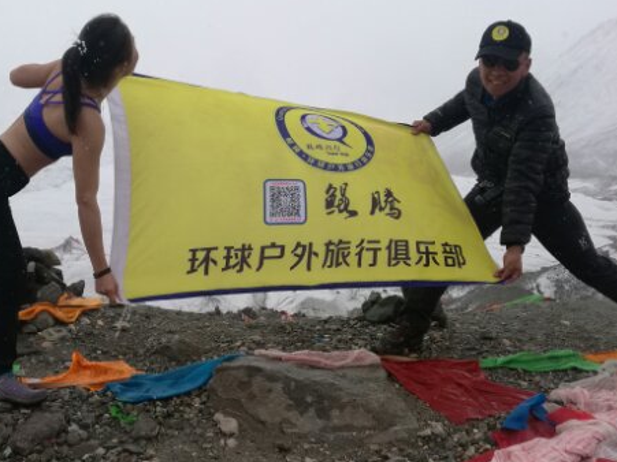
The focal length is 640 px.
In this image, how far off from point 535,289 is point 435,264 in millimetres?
5501

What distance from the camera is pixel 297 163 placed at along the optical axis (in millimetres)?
3278

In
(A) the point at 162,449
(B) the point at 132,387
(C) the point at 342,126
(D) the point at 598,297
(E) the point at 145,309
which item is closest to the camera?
(A) the point at 162,449

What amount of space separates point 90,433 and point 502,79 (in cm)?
263

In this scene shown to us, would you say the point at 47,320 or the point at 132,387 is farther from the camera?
the point at 47,320

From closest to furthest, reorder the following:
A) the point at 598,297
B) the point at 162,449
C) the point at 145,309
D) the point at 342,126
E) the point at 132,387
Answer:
the point at 162,449, the point at 132,387, the point at 342,126, the point at 145,309, the point at 598,297

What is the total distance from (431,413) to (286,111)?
170 cm

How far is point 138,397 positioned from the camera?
2952mm

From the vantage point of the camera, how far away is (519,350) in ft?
13.9

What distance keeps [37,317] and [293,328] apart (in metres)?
1.73

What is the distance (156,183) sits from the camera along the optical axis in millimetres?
2878

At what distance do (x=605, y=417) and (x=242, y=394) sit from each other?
1552 mm

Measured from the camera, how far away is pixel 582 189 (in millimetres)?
13942

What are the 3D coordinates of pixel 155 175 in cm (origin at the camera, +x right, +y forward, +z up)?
(-71, 289, 26)

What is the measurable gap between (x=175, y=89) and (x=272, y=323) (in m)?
2.02

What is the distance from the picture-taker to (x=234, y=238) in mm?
2971

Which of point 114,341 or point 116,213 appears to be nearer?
point 116,213

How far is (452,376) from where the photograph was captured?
11.1 ft

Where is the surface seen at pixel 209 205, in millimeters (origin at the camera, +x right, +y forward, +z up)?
(-458, 2941, 117)

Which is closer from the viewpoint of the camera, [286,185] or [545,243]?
[286,185]

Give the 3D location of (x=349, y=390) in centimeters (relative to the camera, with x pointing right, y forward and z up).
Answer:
(18, 295, -72)

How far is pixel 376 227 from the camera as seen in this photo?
343 centimetres

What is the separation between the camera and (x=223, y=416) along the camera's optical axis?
9.38 feet
